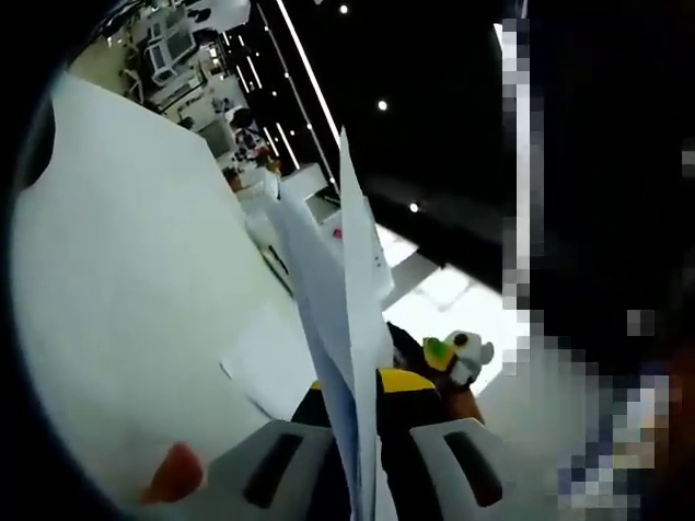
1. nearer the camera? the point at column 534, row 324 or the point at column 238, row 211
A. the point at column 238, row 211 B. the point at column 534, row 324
A
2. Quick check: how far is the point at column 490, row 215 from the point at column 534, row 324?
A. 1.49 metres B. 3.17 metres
A
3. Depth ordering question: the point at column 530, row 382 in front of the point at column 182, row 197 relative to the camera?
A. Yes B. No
B
